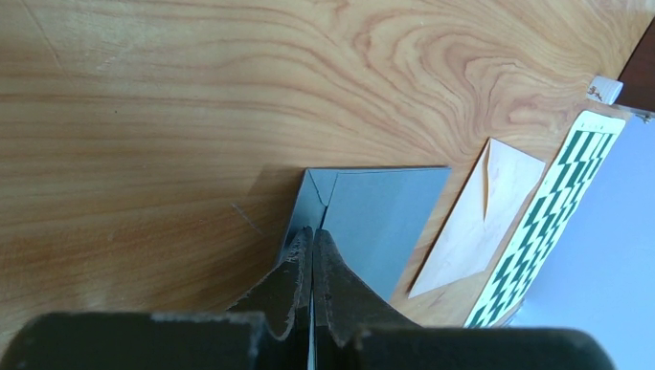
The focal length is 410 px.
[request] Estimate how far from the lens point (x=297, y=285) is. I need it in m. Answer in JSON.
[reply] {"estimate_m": 0.093}
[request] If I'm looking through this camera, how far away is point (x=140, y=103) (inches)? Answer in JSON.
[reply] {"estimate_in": 3.3}
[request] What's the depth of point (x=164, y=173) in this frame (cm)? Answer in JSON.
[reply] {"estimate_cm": 9.7}
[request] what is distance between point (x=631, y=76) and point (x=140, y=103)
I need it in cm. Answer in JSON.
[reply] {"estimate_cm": 49.8}
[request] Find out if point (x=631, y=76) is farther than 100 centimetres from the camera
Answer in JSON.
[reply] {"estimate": false}
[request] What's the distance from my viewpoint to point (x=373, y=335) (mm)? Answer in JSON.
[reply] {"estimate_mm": 35}
